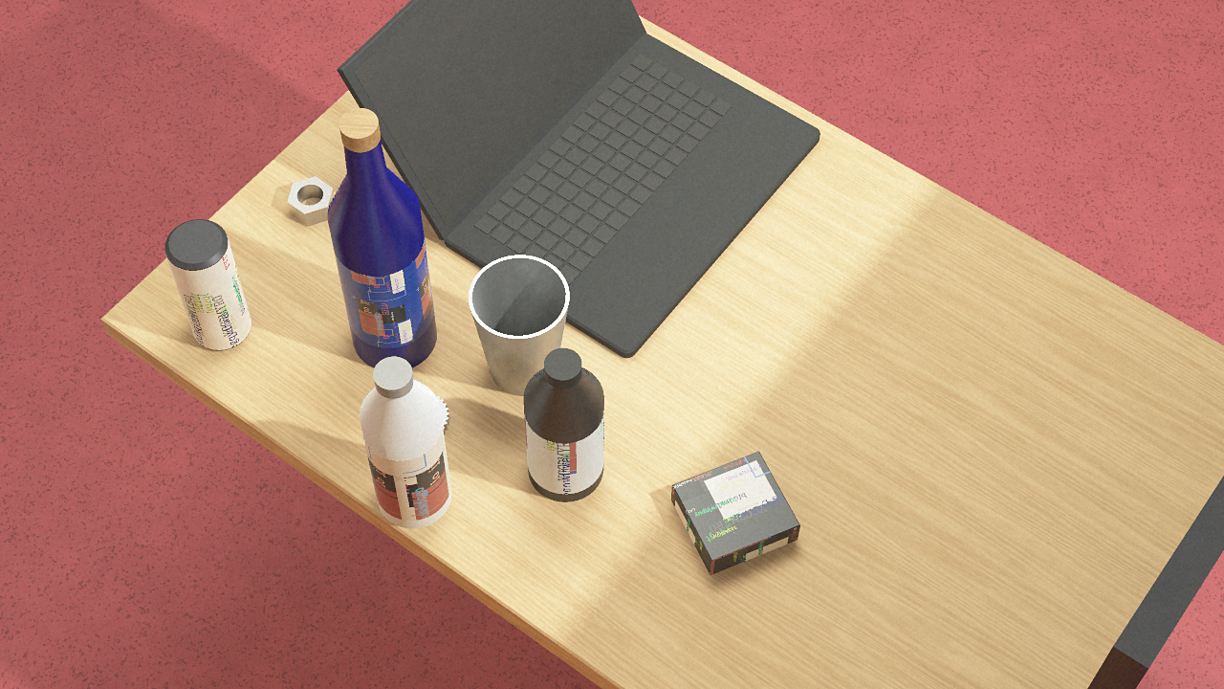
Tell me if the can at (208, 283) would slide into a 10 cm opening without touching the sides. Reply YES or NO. YES
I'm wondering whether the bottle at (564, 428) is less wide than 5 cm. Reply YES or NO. NO
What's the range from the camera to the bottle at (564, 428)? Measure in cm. Around 146 cm
